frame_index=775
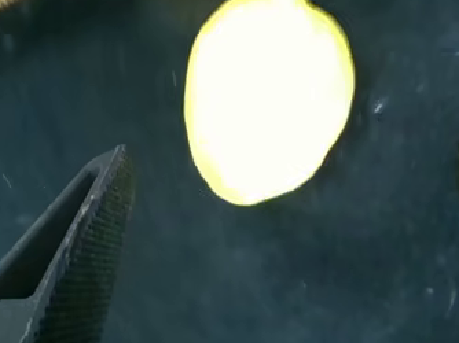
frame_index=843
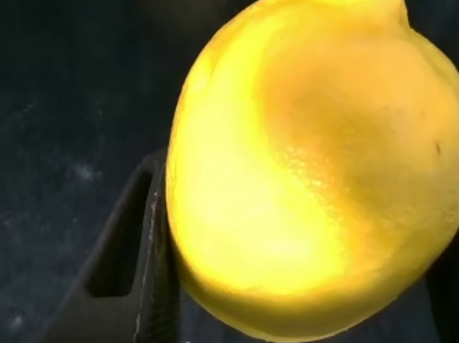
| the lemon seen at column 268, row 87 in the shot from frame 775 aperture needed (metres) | 0.073 |
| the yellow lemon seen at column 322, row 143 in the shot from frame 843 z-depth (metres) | 0.073 |
